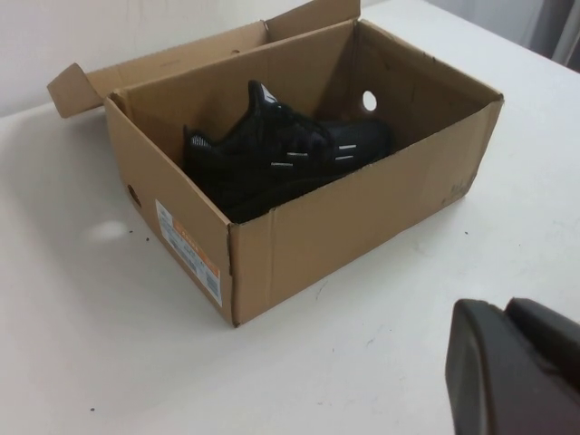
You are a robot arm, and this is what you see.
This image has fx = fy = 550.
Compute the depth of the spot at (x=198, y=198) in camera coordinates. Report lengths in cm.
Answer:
40.2 cm.
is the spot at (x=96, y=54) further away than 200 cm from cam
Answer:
No.
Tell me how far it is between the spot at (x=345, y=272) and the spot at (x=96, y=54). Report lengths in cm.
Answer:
47.0 cm.
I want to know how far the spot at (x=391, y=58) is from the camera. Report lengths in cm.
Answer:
60.9 cm.
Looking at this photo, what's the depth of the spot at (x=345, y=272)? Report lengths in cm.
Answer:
51.9 cm.
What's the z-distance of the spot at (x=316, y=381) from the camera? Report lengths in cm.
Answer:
43.9 cm.
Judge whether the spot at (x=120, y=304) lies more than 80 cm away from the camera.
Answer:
No.
